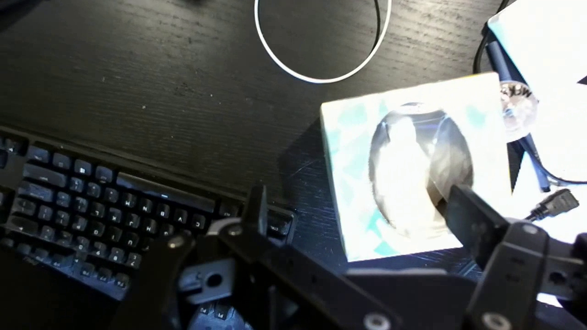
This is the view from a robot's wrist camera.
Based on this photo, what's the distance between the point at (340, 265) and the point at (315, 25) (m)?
0.257 meters

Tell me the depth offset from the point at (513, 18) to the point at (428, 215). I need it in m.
-0.072 meters

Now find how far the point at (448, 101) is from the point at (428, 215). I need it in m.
0.086 meters

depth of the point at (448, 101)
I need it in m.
0.216 meters

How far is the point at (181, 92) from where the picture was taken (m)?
0.362 meters

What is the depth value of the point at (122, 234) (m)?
0.348 meters

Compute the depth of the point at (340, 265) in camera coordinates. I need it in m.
0.373 meters

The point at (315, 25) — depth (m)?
0.343 meters

